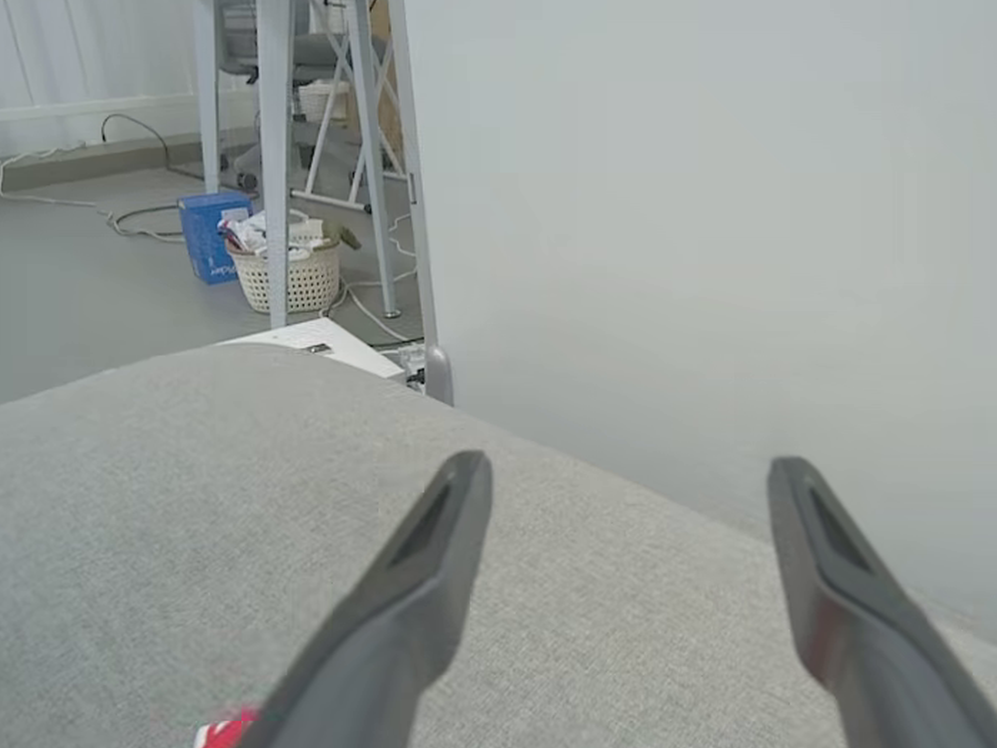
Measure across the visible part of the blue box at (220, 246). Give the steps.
Actual size ≈ 22.0 cm
Endpoints: (213, 194), (226, 280)
Size in pixels = √((226 − 213)² + (280 − 194)²) = 87 px
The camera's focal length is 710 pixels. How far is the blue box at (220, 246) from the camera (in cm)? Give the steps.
Distance from the camera = focal length × actual size ÷ size in pixels = 710 × 22.0 ÷ 87 = 179.5 cm
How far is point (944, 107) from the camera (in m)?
0.430
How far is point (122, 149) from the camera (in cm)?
286.3
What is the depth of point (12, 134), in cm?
255.0
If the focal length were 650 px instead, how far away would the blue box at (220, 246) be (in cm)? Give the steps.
Distance from the camera = focal length × actual size ÷ size in pixels = 650 × 22.0 ÷ 87 = 164.4 cm
